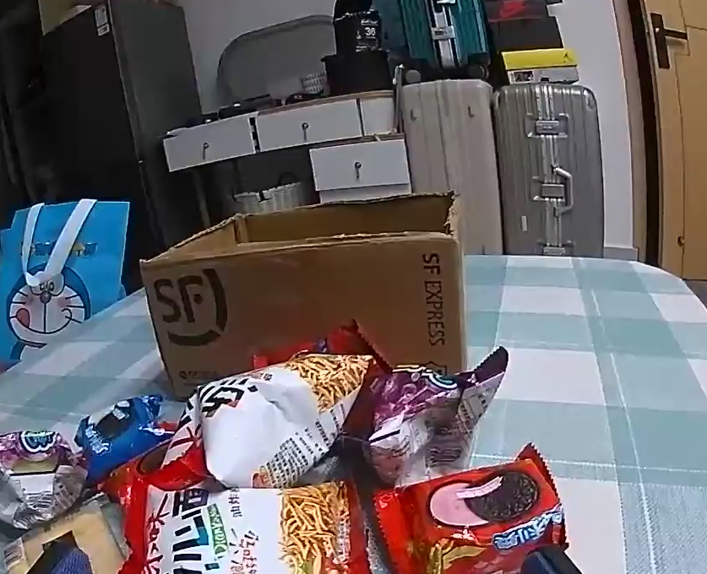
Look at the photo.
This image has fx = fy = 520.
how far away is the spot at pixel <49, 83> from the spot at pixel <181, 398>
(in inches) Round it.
100 in.
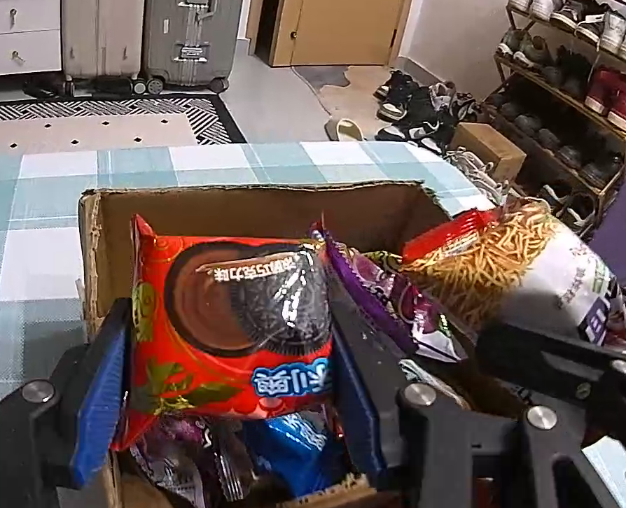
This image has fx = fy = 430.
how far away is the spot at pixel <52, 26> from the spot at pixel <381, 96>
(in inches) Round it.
59 in.
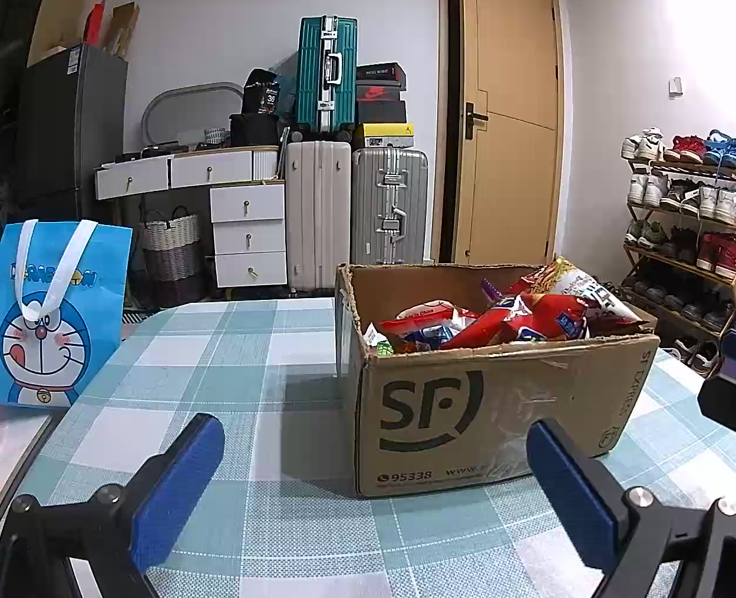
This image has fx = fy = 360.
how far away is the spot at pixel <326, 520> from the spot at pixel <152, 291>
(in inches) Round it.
74 in.
